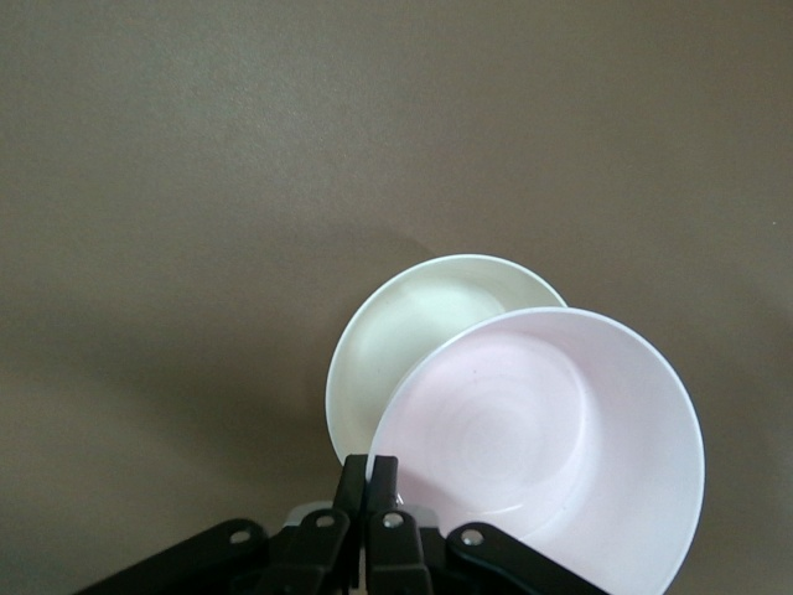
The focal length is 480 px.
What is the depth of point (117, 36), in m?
0.197
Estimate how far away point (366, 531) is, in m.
0.116
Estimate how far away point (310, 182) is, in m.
0.222
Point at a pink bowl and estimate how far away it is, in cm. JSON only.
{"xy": [544, 448], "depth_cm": 18.5}
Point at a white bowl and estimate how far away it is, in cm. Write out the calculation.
Pixel: (410, 335)
Edge pixels: (325, 404), (517, 264)
Apparent size = √((517 - 325)² + (404 - 264)²) = 238 px
Real size ≈ 11.3 cm
Depth = focal length · real size / apparent size = 480 · 11.3 / 238 = 22.8 cm
